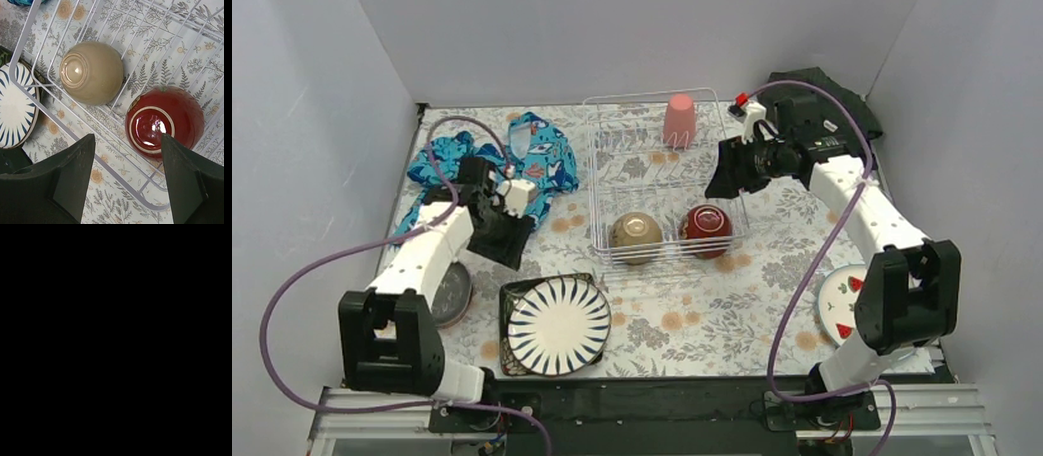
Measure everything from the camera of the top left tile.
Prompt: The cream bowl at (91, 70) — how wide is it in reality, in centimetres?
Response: 9.6 centimetres

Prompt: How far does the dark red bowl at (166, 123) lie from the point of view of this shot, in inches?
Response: 8.6 inches

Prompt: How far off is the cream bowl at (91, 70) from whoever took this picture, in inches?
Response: 10.2 inches

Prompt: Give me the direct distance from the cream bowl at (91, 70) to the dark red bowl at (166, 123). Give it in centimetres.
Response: 12.8 centimetres

